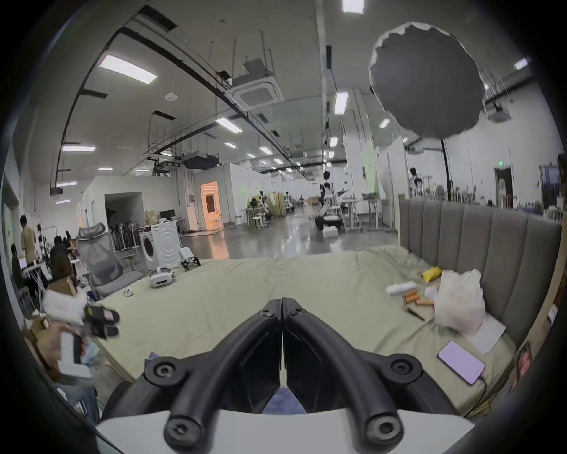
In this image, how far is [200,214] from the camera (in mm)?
7359

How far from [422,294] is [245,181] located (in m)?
7.864

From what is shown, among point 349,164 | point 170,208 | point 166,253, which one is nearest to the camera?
point 166,253

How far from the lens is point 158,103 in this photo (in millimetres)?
3812

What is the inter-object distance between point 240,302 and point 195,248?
166.48 inches

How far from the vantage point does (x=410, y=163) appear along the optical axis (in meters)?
7.125

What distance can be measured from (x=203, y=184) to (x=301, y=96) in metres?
5.909

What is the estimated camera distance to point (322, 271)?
0.917m

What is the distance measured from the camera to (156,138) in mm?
6009

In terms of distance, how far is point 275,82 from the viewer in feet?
8.040

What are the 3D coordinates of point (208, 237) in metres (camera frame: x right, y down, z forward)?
(-2.687, 0.375, 5.667)

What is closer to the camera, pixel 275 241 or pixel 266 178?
pixel 275 241

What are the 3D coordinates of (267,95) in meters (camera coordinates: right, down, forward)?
(-0.346, -2.831, 2.865)

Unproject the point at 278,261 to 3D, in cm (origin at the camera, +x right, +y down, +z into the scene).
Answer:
(-3.9, 24.2, 117.9)

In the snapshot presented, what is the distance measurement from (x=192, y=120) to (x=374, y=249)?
8129mm

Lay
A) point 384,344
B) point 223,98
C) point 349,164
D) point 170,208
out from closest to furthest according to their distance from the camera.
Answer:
point 384,344
point 223,98
point 349,164
point 170,208

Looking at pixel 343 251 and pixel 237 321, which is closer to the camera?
pixel 237 321

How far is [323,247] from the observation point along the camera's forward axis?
2.990m

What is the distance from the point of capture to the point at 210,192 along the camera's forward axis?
735.7cm

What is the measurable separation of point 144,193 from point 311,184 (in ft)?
25.156

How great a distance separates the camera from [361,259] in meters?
0.981

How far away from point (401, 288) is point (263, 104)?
4.199 metres

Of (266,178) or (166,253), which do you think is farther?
(266,178)
